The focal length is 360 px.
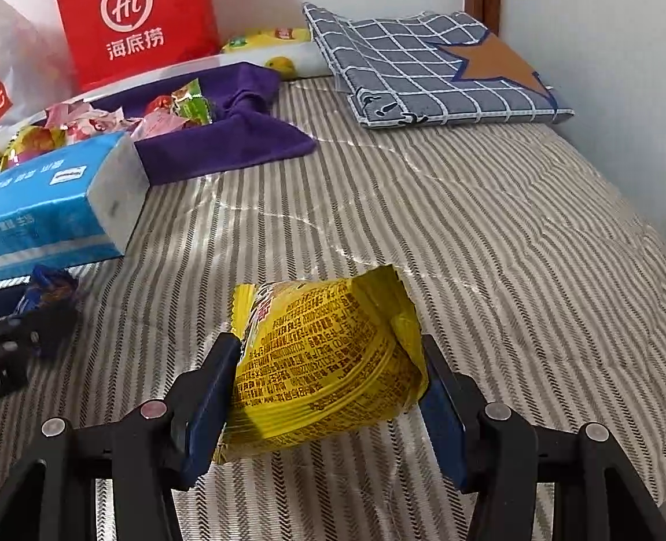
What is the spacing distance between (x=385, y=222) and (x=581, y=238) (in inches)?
5.43

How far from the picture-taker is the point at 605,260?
0.184 meters

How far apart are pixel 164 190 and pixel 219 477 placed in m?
0.218

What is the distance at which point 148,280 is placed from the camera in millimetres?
187

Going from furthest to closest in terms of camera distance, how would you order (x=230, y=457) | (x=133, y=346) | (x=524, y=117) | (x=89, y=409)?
(x=524, y=117), (x=133, y=346), (x=89, y=409), (x=230, y=457)

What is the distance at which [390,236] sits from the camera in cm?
20.5

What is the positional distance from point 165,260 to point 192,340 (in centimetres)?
6.5

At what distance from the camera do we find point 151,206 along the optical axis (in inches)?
9.45

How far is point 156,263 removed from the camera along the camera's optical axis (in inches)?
7.80

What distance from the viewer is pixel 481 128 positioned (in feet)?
1.011

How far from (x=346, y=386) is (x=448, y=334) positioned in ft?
0.288

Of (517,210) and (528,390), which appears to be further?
(517,210)

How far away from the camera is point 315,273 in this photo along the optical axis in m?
0.187

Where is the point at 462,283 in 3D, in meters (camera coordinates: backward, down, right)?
(-0.178, 0.007, 0.067)

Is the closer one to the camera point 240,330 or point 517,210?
point 240,330

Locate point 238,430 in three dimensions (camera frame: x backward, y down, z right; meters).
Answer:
(-0.092, 0.046, -0.027)

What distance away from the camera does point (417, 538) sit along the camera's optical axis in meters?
0.100

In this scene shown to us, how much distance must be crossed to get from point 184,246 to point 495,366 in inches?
7.35

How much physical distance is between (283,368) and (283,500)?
0.065 meters

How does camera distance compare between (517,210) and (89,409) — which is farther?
(517,210)

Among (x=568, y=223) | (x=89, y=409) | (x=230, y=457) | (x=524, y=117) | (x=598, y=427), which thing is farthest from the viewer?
(x=524, y=117)

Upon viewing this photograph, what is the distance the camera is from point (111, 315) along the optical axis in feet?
0.556

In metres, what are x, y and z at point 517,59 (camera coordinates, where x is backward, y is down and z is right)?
(-0.360, -0.271, 0.244)
